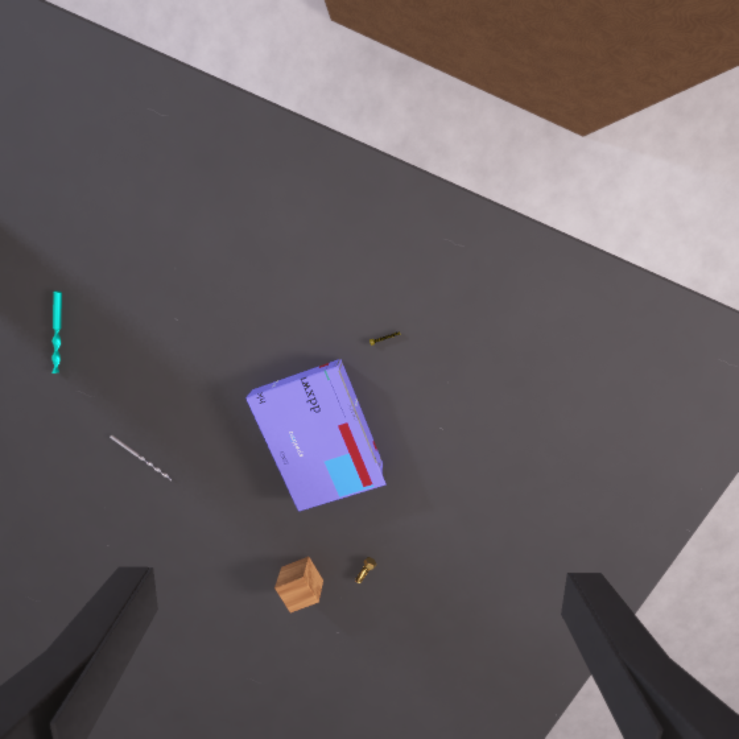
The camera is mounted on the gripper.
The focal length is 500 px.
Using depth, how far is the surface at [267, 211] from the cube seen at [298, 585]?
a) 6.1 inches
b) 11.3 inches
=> b)
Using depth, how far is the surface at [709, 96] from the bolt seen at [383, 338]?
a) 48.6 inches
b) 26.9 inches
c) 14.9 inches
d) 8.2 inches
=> a)
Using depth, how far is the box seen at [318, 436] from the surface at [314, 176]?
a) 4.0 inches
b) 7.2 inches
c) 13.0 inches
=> b)
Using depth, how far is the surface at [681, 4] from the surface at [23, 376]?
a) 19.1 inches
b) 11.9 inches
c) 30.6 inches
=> c)
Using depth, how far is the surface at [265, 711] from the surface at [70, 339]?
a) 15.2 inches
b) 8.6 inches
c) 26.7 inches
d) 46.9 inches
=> a)
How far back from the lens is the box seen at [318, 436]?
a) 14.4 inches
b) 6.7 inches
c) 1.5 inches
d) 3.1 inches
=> a)
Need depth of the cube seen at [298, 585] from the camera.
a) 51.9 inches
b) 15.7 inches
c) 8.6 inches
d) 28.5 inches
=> b)
